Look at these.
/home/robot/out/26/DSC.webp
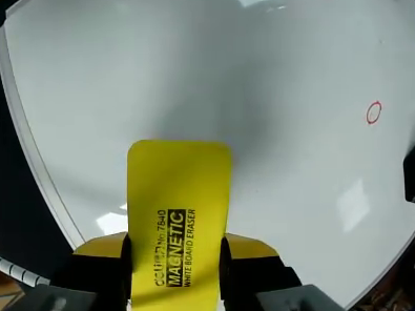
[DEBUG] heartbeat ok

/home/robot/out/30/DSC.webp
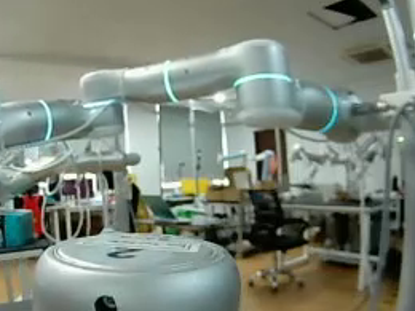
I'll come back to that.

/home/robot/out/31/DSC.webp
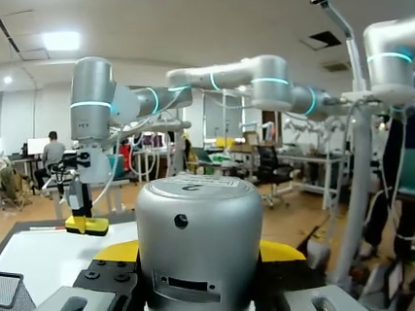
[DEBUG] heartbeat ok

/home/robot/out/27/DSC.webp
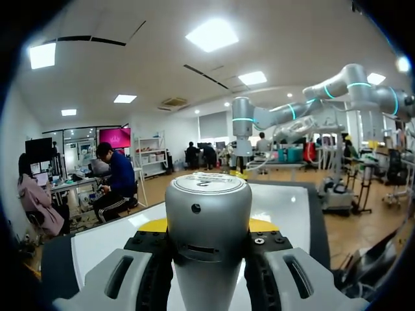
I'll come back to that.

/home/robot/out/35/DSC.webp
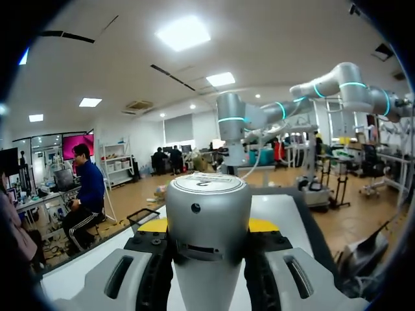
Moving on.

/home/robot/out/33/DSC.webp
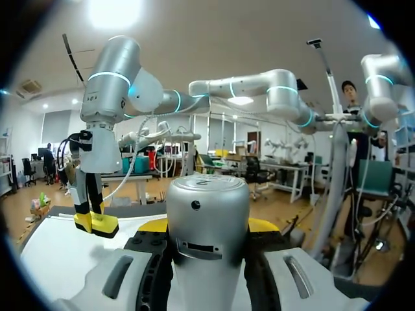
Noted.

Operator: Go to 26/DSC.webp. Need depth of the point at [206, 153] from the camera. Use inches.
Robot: 3.8
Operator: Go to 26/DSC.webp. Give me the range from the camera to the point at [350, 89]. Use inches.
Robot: 8.1
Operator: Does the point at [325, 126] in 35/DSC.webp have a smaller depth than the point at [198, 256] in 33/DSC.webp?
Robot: no
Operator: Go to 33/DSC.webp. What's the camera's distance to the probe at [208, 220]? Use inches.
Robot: 2.5
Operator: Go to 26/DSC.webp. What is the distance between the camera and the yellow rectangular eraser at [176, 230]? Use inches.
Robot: 3.6
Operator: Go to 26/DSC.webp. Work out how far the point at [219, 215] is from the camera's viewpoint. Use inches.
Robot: 3.8
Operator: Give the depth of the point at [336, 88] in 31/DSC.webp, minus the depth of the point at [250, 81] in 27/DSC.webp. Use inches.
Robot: 35.9
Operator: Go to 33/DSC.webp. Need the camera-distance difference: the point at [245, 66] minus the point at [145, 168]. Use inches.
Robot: 31.6
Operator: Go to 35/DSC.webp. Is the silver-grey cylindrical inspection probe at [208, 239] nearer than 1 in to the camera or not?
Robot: no
